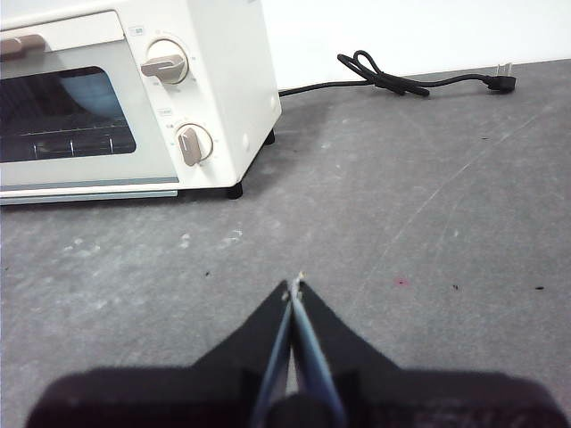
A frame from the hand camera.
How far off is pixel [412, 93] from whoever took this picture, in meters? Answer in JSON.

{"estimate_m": 0.627}

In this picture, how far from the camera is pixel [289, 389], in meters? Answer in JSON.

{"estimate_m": 0.235}

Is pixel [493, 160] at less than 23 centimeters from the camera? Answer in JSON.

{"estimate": false}

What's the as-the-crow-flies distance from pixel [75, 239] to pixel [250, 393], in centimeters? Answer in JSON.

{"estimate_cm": 42.2}

